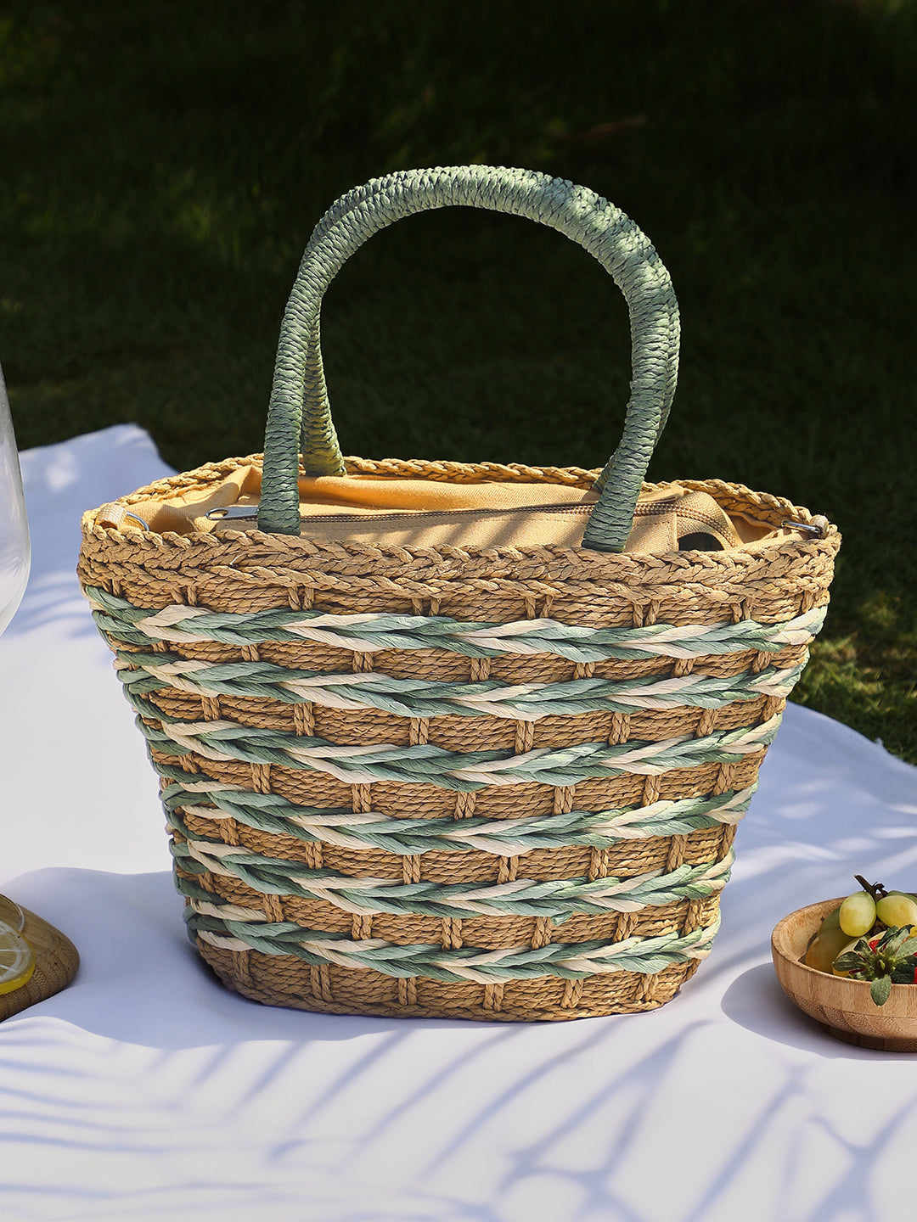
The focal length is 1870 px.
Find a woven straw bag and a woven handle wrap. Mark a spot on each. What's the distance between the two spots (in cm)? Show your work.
Woven straw bag: pixel (452, 692), depth ≈ 77.4 cm
Woven handle wrap: pixel (493, 194), depth ≈ 80.1 cm
Difference across the image ≈ 21.3 cm
Depth difference = 80.1 − 77.4 = 2.7 cm
Distance = √(difference across the image² + depth difference²) = √(21.3² + 2.7²) = 21.5 cm
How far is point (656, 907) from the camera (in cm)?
84.4
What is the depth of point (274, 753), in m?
0.796
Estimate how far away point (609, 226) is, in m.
0.797
